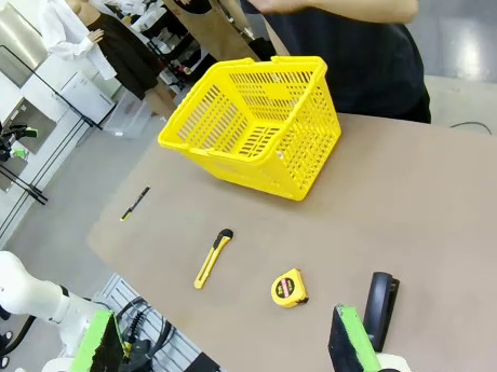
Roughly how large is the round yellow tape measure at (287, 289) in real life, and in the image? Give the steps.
Actual span: about 6.0 cm
Opposite edges: (271, 295), (303, 284)
Apparent span = sqrt((303 - 271)^2 + (295 - 284)^2) = 34 px
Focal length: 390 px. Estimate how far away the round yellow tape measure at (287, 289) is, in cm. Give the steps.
Distance = focal length * actual span / apparent span = 390 * 6.0 / 34 = 68.8 cm
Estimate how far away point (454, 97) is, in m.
1.772
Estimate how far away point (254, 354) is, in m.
0.653
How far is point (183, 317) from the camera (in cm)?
79.9
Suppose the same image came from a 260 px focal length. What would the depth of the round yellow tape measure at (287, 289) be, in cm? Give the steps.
Distance = focal length * actual span / apparent span = 260 * 6.0 / 34 = 45.9 cm
